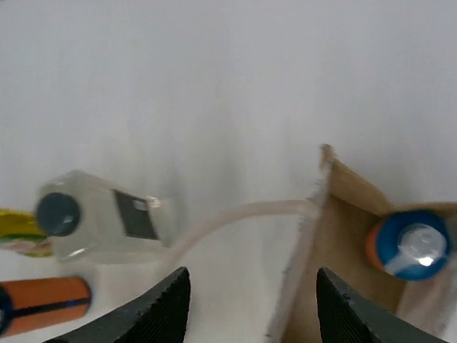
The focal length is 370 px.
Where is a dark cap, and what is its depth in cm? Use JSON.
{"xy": [57, 210], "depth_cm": 29.3}
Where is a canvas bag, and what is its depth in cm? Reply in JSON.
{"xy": [297, 335], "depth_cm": 41.9}
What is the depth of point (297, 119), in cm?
45.0
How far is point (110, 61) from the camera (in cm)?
50.3
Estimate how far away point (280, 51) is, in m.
0.46
